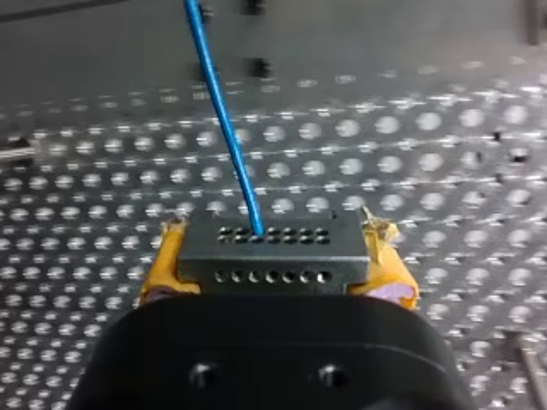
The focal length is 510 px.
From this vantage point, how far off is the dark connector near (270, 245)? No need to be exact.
~11cm.

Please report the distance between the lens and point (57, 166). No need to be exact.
~33cm.

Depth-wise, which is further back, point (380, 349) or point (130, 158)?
Point (130, 158).

